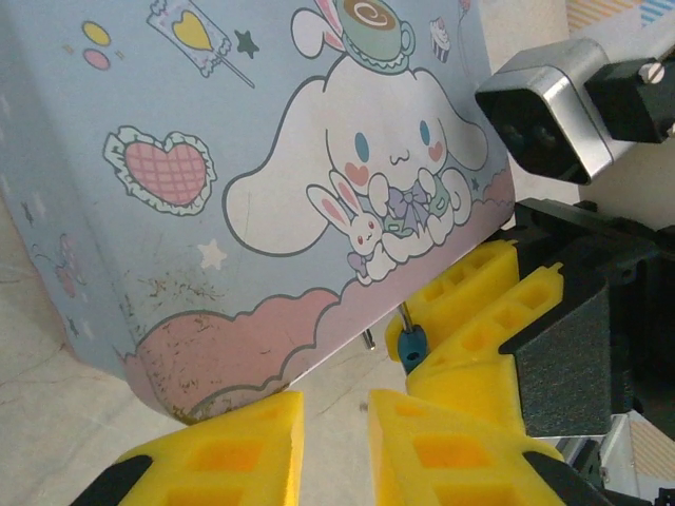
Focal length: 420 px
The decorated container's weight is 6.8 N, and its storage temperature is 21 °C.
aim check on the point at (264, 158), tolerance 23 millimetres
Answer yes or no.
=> no
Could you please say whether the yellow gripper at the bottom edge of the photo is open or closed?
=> It is open
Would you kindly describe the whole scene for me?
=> A pale blue and pink container, printed with a white long-eared character, a small rabbit and sweets, rests on a light marbled surface, and its lower part is scuffed. Yellow gripper jaws reach in from the bottom edge. More yellow and black robot parts and a silver-framed device with a dark front are on the right.
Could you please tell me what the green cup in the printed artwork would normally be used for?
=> Drinking hot beverages
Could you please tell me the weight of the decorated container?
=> The decorated container weighs 6.8 N.
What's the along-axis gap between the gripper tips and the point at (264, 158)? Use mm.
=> 24 millimetres
